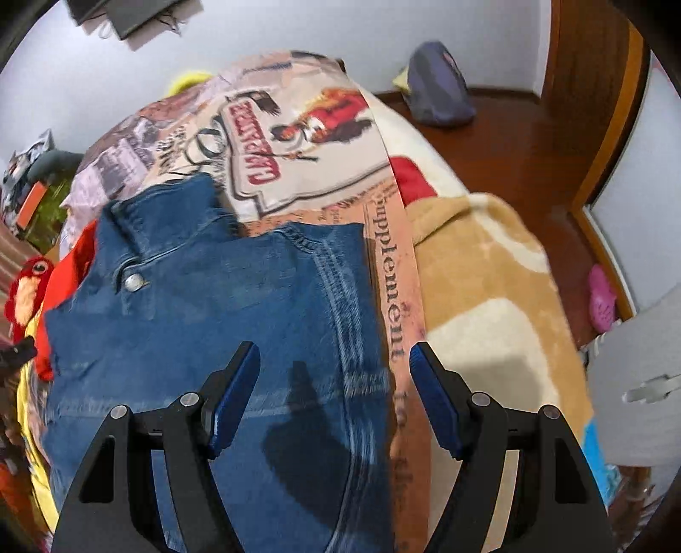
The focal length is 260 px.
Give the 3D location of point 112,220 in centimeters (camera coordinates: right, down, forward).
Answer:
(-25.6, -7.1, 21.6)

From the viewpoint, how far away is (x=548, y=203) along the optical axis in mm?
747

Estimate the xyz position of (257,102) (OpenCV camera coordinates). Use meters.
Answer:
(-0.134, -0.318, 0.372)

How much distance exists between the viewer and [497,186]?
2.707ft

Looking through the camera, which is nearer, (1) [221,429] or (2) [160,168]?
(1) [221,429]

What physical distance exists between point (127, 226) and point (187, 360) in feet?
0.58

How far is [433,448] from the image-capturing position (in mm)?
126

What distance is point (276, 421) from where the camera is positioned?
14.2cm

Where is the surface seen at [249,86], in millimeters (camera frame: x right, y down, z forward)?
(-164, -380, 386)

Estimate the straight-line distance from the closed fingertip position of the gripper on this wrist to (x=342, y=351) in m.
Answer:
0.02

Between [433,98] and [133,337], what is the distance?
1.33 metres

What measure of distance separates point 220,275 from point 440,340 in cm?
17.3

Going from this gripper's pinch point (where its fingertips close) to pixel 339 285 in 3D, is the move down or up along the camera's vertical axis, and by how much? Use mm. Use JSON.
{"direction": "up", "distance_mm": 34}

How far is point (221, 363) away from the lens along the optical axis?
167mm

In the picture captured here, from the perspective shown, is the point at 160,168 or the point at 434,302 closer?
the point at 434,302

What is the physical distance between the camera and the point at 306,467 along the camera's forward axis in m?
0.12

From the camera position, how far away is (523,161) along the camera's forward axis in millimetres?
859

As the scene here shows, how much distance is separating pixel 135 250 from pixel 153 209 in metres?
0.05

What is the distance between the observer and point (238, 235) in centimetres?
22.6

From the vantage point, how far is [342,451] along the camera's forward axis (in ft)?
0.41

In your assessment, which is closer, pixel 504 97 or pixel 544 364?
pixel 544 364

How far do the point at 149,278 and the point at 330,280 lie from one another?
0.612ft

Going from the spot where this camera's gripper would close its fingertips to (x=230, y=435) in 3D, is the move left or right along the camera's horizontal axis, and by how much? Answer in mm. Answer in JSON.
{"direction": "left", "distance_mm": 33}

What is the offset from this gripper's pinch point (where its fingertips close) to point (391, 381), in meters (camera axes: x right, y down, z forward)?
(0.035, 0.026, 0.023)

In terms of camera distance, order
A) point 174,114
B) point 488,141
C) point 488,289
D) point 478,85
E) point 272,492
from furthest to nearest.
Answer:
1. point 478,85
2. point 488,141
3. point 174,114
4. point 488,289
5. point 272,492

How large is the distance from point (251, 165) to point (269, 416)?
0.29 m

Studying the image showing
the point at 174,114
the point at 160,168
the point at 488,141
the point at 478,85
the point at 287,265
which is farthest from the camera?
the point at 478,85
